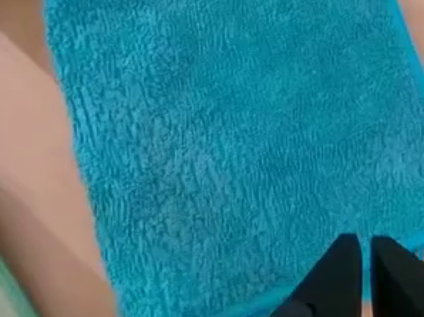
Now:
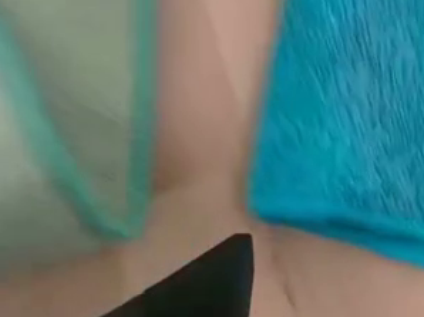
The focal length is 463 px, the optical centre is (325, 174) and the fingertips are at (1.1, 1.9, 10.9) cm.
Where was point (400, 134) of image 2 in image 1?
[231, 227]
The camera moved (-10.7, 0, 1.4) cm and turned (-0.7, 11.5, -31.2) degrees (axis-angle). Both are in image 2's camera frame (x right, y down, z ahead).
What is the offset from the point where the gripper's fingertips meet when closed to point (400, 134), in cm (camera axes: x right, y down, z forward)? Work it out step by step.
Same point in image 1: (231, 227)
Lens distortion: small
With the camera's turn undone = (231, 227) rotated by (0.7, -11.5, 31.2) degrees = (120, 139)
Shift in x = 120 - 400 = -280 px
Pixels from centre = 120 - 325 = -205 px
Depth = (focal length * move right - pixels from centre * move ahead) / shift = (463 * (-10.7) - (-205) * 1.4) / (-280) = (-4954.1 - (-287)) / (-280) = -4667.1 / (-280) = 16.7 cm
Right of the camera = (x - centre x) * depth / focal length = (400 - 325) * 16.7 / 463 = 2.7 cm
Down from the camera = (y - centre y) * depth / focal length = (134 - 174) * 16.7 / 463 = -1.4 cm
From the fingertips = (right, down, depth) - fingertips = (2.7, -1.4, 16.7) - (1.1, 1.9, 10.9) = (1.6, -3.3, 5.8) cm
Between the fingers? no
